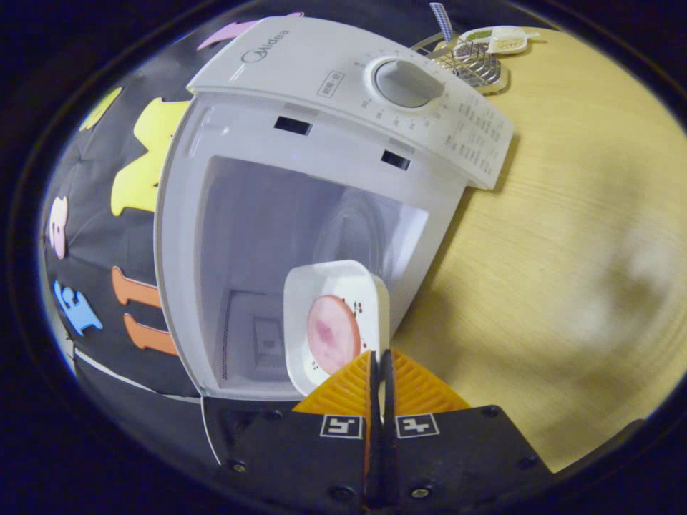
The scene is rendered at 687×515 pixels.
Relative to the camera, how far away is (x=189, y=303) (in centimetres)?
14.6

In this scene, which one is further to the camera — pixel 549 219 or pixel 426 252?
pixel 426 252

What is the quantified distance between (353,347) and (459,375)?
0.12 m

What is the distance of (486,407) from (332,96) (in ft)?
0.54

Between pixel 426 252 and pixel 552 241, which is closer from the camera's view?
pixel 552 241

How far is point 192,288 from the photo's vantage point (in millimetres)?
142

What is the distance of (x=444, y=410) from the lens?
6.7 centimetres

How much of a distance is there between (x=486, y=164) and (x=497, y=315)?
0.462 feet

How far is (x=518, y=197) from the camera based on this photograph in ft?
0.49

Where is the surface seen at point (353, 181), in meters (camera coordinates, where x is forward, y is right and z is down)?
(0.146, 0.005, -0.058)

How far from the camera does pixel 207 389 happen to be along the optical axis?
0.646ft

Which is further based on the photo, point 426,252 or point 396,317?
point 396,317

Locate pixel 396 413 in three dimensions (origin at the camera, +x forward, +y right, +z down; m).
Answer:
(0.070, 0.018, 0.070)

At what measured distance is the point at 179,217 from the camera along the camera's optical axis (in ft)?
0.38

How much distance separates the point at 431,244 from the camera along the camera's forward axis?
204 mm

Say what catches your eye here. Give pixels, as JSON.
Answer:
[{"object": "wire metal basket", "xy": [471, 61]}, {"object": "white rounded-square dish", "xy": [298, 320]}]

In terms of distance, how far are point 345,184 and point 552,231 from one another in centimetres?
16.2

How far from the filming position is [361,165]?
0.458 ft
